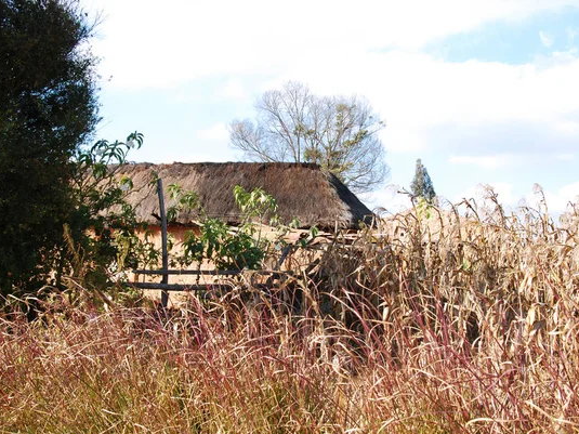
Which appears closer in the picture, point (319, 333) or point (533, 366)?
point (533, 366)

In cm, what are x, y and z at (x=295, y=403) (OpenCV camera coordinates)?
(3, 83, 316)

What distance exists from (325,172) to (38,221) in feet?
28.0

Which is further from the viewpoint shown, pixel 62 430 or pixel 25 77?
pixel 25 77

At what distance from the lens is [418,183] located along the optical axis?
122 feet

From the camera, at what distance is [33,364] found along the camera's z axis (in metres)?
3.97

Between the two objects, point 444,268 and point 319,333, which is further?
point 444,268

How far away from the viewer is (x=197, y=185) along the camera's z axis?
48.0ft

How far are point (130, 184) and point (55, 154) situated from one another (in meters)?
1.29

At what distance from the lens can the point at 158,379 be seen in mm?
3536

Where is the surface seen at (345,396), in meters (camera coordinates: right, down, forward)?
(0.26, 0.82, 3.20)

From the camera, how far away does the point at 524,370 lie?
9.45 feet

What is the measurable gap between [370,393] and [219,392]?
712 mm

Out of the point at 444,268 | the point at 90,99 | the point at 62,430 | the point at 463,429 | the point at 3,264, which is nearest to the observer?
the point at 463,429

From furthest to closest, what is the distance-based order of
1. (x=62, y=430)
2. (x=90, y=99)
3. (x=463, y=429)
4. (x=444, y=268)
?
(x=90, y=99) → (x=444, y=268) → (x=62, y=430) → (x=463, y=429)

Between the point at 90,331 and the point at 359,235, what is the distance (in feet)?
9.36

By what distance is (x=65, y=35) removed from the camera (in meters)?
7.37

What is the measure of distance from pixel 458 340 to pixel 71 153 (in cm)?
485

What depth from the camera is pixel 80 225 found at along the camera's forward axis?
22.7ft

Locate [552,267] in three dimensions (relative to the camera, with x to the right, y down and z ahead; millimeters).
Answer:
(1591, 308, 4237)

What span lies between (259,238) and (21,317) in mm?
3424

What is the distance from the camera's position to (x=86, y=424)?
11.0ft

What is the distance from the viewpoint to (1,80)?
23.1ft
